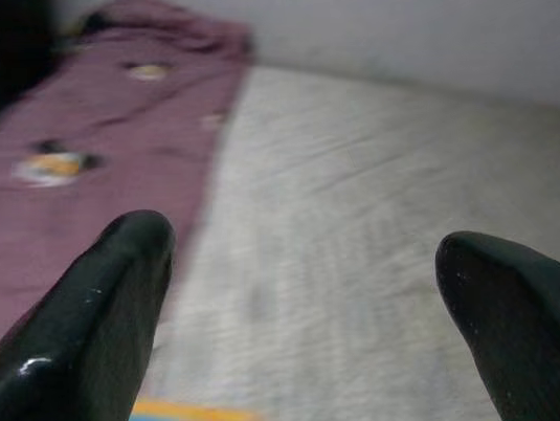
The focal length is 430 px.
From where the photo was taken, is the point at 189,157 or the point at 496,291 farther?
the point at 189,157

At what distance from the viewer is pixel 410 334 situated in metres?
0.563

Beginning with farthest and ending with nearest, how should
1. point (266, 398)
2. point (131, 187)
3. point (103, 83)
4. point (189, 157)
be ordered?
point (103, 83) → point (189, 157) → point (131, 187) → point (266, 398)

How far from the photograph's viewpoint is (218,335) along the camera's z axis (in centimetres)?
51.7

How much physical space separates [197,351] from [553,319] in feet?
1.563

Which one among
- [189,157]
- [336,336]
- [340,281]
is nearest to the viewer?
[336,336]

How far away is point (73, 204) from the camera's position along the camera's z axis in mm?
652

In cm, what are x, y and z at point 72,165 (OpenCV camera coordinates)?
(-36.0, -7.7, 73.5)

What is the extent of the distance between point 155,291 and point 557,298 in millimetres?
75

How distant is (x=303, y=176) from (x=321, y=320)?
14.10 inches

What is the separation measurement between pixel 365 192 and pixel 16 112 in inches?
28.16

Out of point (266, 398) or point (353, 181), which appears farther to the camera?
point (353, 181)

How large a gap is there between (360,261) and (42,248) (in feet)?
1.502

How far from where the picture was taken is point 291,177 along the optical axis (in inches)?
32.94

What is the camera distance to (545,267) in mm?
74

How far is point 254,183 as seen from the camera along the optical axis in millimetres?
801

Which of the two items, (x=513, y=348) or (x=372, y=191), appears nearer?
(x=513, y=348)

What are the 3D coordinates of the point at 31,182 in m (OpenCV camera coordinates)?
(-0.402, -0.045, 0.686)

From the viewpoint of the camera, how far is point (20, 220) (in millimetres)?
608

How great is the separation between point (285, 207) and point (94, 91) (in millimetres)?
537

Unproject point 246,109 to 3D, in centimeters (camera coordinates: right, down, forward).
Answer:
(-8.4, -25.3, 106.4)

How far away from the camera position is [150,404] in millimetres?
422

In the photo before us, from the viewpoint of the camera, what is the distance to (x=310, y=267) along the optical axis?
63.9 cm
